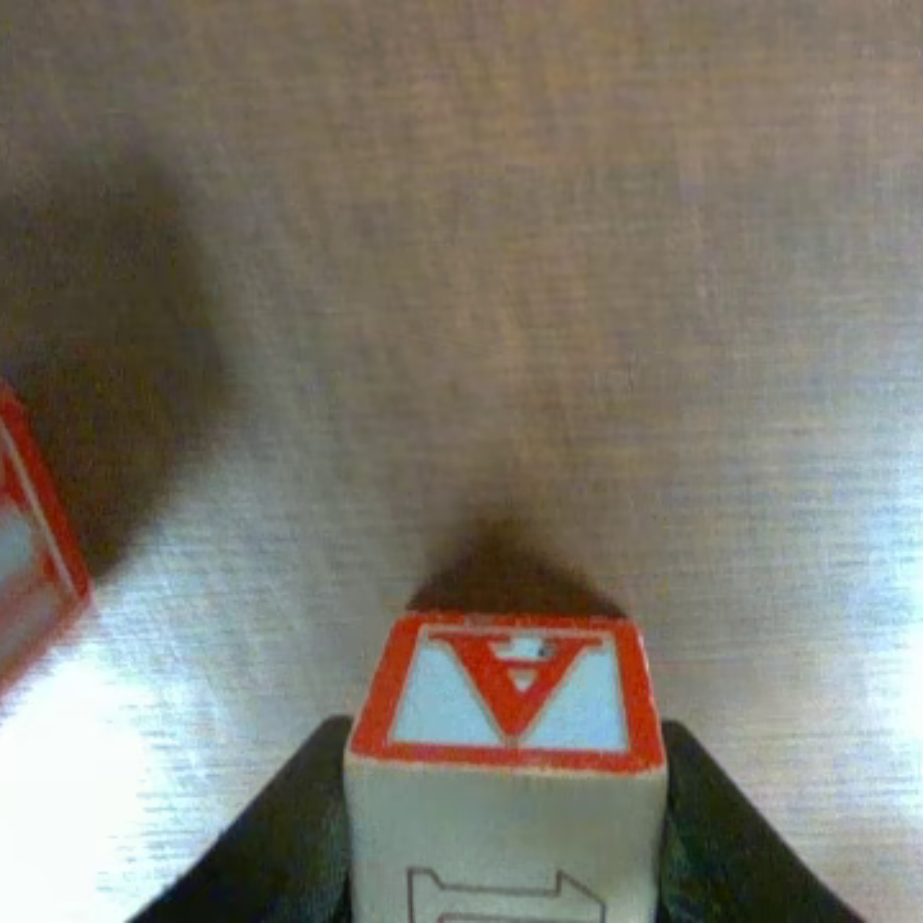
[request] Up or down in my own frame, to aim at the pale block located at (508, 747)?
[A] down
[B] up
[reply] B
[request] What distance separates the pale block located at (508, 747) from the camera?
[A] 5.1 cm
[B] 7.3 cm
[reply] B
